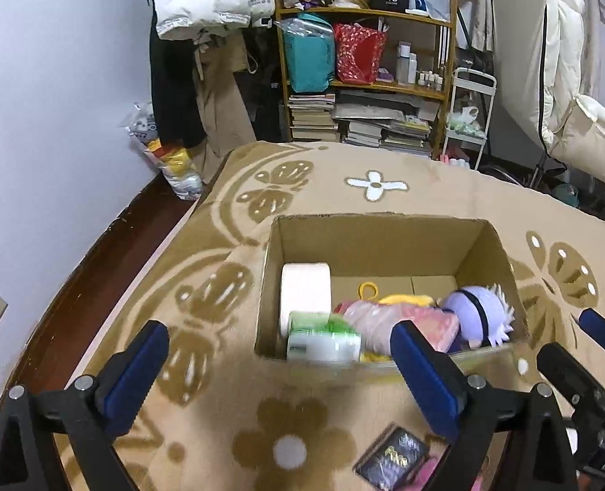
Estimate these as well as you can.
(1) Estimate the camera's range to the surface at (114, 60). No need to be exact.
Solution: 72 cm
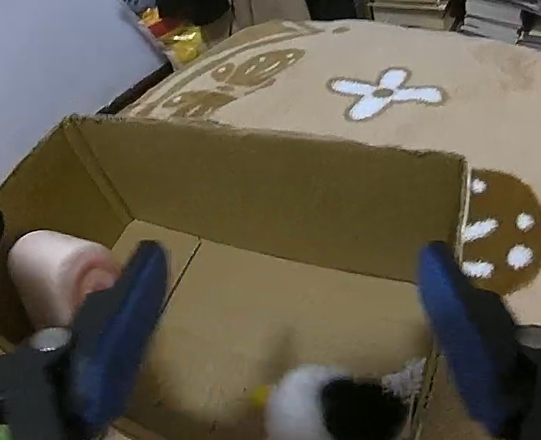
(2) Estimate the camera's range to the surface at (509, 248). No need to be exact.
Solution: 26 cm
